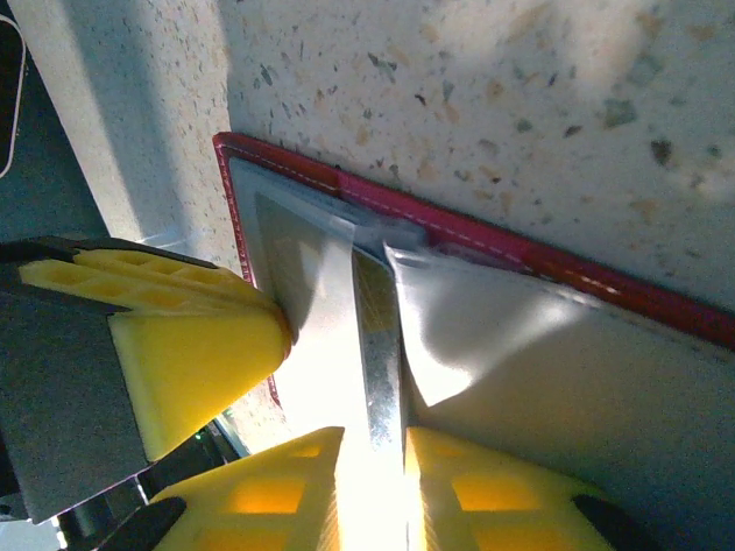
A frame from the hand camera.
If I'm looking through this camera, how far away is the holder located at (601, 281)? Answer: It's 0.054 m away.
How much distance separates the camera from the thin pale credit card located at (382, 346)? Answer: I'd estimate 0.090 m.
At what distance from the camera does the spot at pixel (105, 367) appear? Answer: Looks like 0.096 m.
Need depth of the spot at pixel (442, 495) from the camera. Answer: Roughly 0.063 m from the viewpoint.
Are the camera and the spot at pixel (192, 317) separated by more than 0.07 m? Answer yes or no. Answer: Yes.
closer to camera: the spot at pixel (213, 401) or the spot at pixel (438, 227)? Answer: It looks like the spot at pixel (438, 227) is nearer.
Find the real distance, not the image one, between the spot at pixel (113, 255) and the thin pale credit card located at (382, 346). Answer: 0.089 m
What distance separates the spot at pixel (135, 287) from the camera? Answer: Close to 0.112 m.
